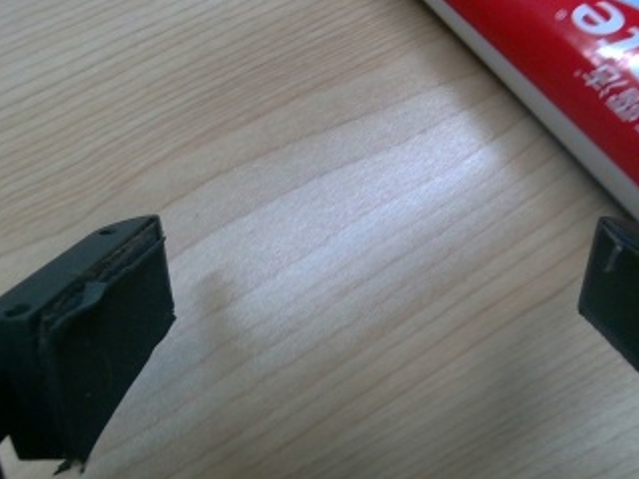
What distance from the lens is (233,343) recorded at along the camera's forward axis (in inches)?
4.60

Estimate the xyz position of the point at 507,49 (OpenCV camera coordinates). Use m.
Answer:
(0.051, -0.051, 0.113)

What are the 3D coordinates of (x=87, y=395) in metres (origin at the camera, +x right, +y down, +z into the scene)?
(-0.034, 0.023, 0.067)

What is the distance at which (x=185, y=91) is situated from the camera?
0.440ft

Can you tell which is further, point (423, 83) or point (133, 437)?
point (423, 83)

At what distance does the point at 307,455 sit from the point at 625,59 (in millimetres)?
124

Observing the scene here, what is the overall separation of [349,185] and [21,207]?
0.093 meters

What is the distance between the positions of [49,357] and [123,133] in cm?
8.9

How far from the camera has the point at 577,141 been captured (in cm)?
11.1

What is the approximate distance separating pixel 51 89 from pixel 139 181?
0.041m

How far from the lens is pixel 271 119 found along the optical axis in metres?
0.131

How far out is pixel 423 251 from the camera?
121 mm

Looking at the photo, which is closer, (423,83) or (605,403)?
(605,403)

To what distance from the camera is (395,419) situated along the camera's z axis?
0.364 feet

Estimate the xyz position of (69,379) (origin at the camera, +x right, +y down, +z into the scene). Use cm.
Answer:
(-3.5, 2.0, 6.3)

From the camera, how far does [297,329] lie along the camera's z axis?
0.384 ft

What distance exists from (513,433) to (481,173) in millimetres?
72

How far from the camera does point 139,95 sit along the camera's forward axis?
0.440ft

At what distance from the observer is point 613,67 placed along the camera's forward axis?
3.88 inches

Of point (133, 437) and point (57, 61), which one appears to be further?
point (57, 61)
